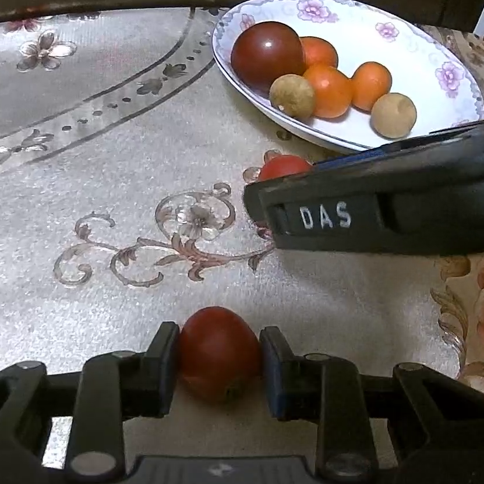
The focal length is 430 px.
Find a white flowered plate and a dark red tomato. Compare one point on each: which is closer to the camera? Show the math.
White flowered plate: pixel (444, 91), depth ≈ 26.3 cm
Dark red tomato: pixel (217, 349), depth ≈ 13.6 cm
Depths: 13.6 < 26.3
Answer: dark red tomato
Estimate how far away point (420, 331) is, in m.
0.178
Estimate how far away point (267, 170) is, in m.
0.198
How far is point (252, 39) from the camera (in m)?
0.220
